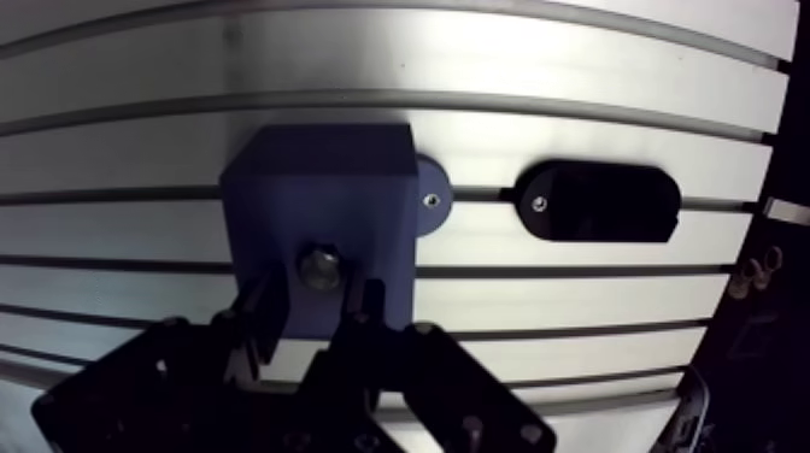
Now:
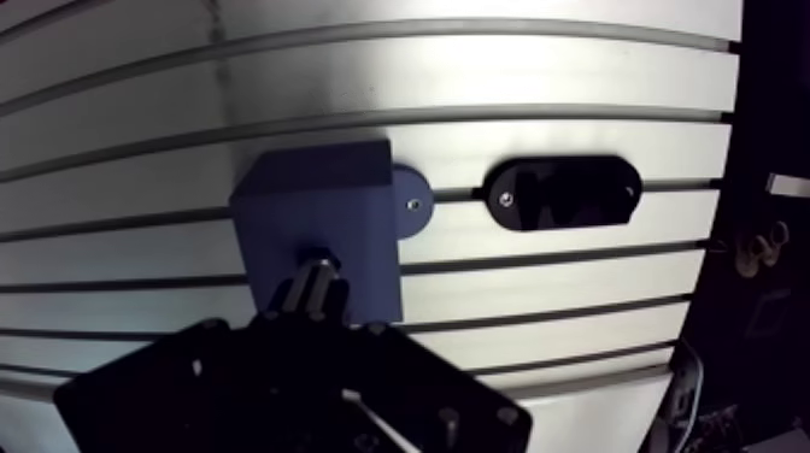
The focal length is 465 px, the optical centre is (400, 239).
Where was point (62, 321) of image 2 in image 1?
[31, 297]
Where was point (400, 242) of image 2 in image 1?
[418, 241]
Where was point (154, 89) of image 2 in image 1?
[151, 45]
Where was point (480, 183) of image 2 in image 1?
[511, 184]
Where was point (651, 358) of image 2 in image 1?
[659, 382]
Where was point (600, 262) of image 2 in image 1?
[625, 279]
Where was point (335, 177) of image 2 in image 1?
[357, 162]
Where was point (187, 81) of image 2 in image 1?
[189, 38]
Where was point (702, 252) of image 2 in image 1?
[726, 277]
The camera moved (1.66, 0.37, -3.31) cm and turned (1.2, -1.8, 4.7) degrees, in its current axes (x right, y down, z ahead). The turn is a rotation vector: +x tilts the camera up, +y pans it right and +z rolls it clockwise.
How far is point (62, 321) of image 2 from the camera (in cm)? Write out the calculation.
Match in image 1: (31, 297)
Lens distortion: too large to triangulate
Depth by eye: about 31.5 cm
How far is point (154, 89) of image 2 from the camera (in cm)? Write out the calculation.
Match in image 1: (151, 45)
Lens distortion: too large to triangulate
Depth by eye: about 23.5 cm
